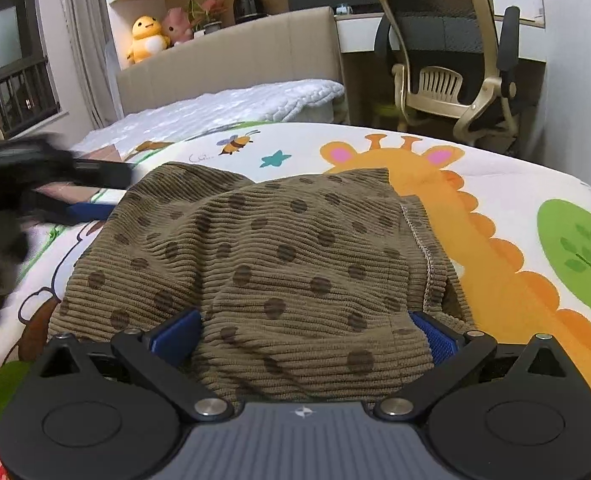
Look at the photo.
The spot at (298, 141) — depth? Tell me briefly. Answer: In this image, the depth of the spot at (298, 141) is roughly 44.0 centimetres.
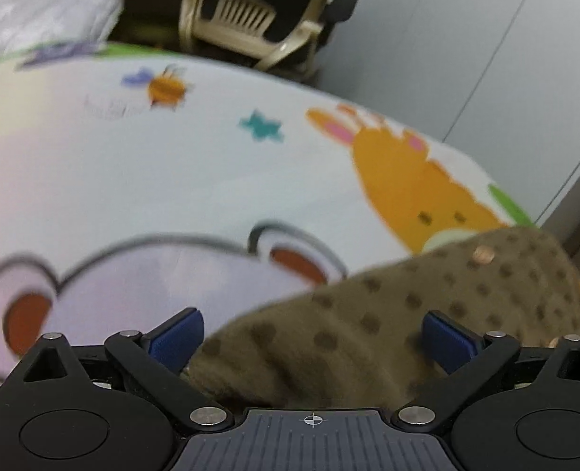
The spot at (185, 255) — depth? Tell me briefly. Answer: In this image, the depth of the spot at (185, 255) is roughly 18.7 centimetres.
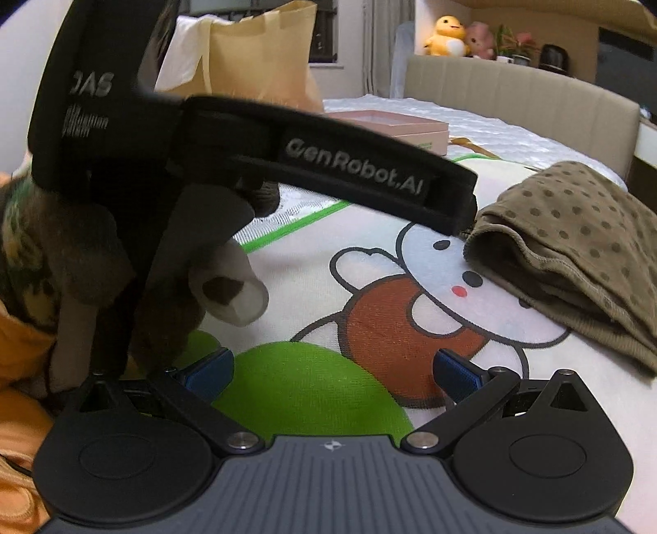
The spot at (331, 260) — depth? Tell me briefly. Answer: In this image, the depth of the spot at (331, 260) is roughly 23.1 centimetres.
